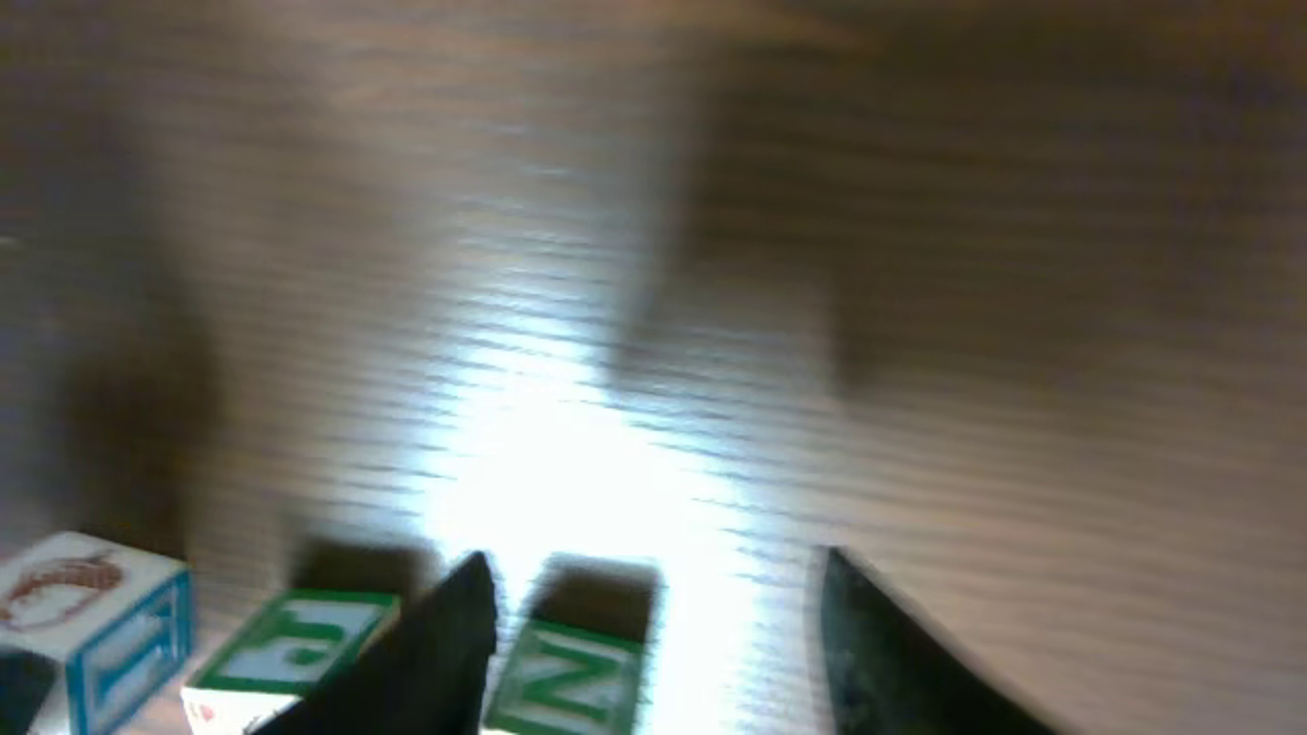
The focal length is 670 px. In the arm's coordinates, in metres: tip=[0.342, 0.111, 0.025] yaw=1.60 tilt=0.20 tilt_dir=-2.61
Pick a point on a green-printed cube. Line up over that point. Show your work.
Green-printed cube: at (568, 682)
Where the gripper would land: (665, 496)
Offset right in the picture ≈ -0.017 m
Offset up in the picture ≈ -0.036 m
Picture right, in the arm's axes = (cos(yaw), sin(yaw)) = (cos(1.60), sin(1.60)) = (-0.029, 1.000)
Picture up, in the arm's axes = (-sin(yaw), cos(yaw)) = (-1.000, -0.029)
Move = offset right · picture right + offset up · picture up = -0.017 · (-0.029, 1.000) + (-0.036) · (-1.000, -0.029) = (0.036, -0.016) m
Target = tip + move = (0.342, 0.111) + (0.036, -0.016) = (0.378, 0.095) m
Length of the move = √(0.036² + (-0.016)²) = 0.039 m
Lined up before moving (within 0.02 m)? 0.039 ≥ 0.02, so no
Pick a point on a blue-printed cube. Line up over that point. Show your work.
Blue-printed cube: at (92, 593)
Where the gripper would land: (665, 496)
Offset right in the picture ≈ -0.120 m
Offset up in the picture ≈ -0.024 m
Picture right, in the arm's axes = (cos(yaw), sin(yaw)) = (cos(1.60), sin(1.60)) = (-0.029, 1.000)
Picture up, in the arm's axes = (-sin(yaw), cos(yaw)) = (-1.000, -0.029)
Move = offset right · picture right + offset up · picture up = -0.120 · (-0.029, 1.000) + (-0.024) · (-1.000, -0.029) = (0.027, -0.119) m
Target = tip + move = (0.342, 0.111) + (0.027, -0.119) = (0.369, -0.008) m
Length of the move = √(0.027² + (-0.119)²) = 0.122 m
Lined up before moving (within 0.02 m)? 0.122 ≥ 0.02, so no
